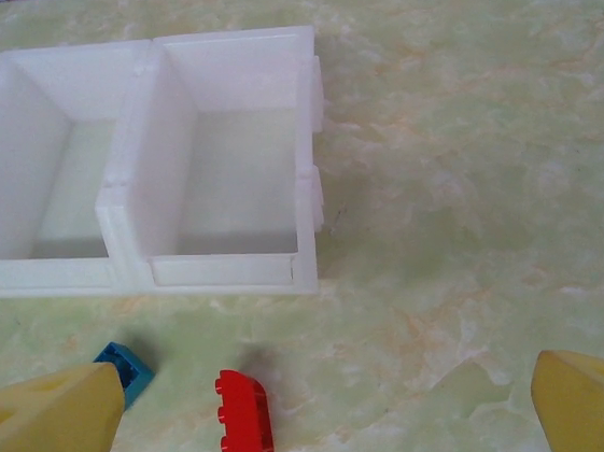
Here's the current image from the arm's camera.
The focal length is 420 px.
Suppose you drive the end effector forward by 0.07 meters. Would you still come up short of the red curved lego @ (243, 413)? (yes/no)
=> Yes.
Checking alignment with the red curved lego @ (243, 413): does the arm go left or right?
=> Left.
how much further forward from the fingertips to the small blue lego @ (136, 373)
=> 0.127 meters.
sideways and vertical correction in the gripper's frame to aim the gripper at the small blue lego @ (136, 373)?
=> Left by 0.117 meters / down by 0.131 meters.
